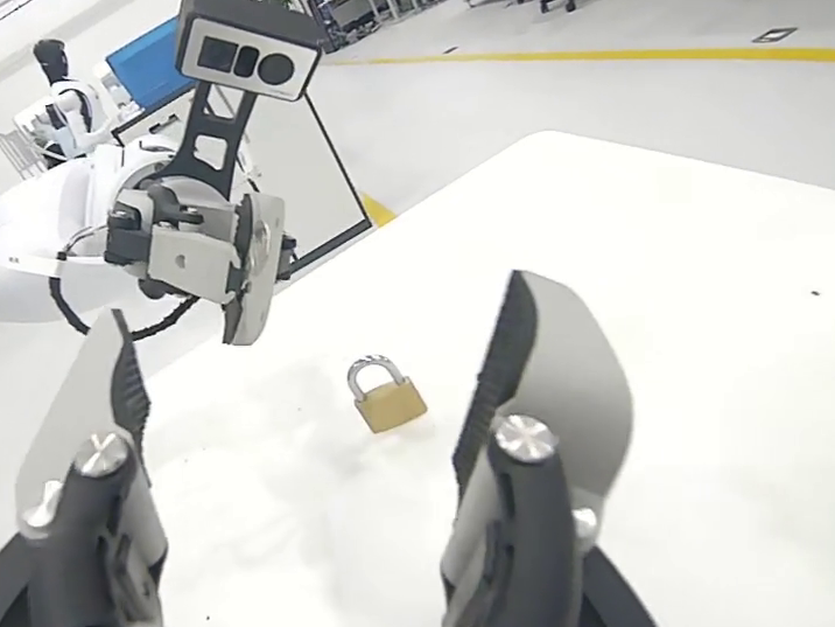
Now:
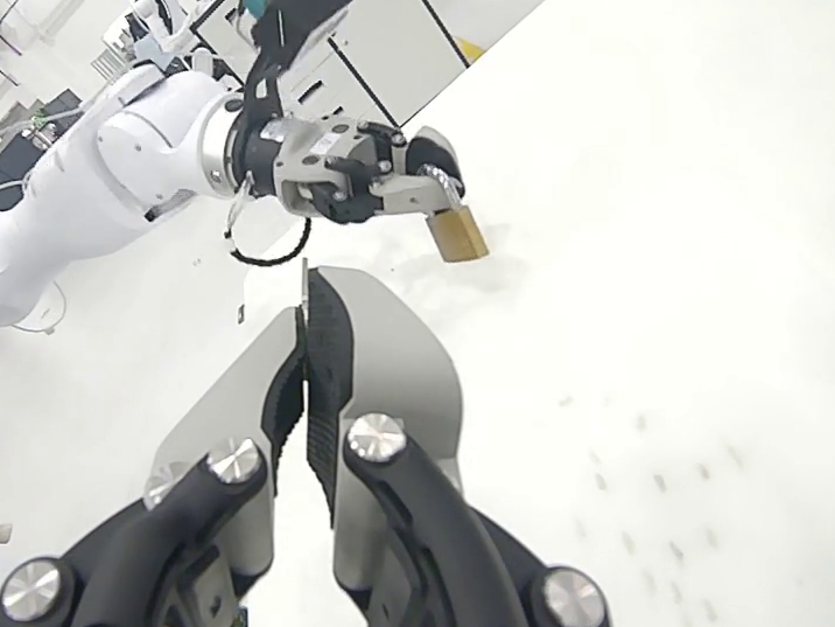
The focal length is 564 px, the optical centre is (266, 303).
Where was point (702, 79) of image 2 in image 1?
[590, 279]
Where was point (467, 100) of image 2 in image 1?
[382, 261]
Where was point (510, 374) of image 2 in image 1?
[421, 537]
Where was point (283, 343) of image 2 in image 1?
moved
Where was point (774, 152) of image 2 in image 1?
[657, 354]
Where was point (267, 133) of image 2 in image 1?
moved
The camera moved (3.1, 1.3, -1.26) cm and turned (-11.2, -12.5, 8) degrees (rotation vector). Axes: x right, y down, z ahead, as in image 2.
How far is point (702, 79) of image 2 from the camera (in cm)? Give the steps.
Same point in image 1: (590, 279)
Lens distortion: too large to triangulate
Depth ≈ 34.7 cm
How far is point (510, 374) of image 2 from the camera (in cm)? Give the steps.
Same point in image 1: (421, 537)
Lens distortion: small
With the camera's turn undone = (421, 537) rotated by (11.2, 12.5, -8) degrees = (576, 399)
Disparity in x = 576 − 510 = 66 px
Pixels from centre = 576 − 266 = 310 px
Depth = (focal length × move right − pixels from centre × move ahead) / disparity = (564 × 3.1 − 310 × (-1.26)) / 66 = (1748.4 − (-390.6)) / 66 = 2139 / 66 = 32.4 cm
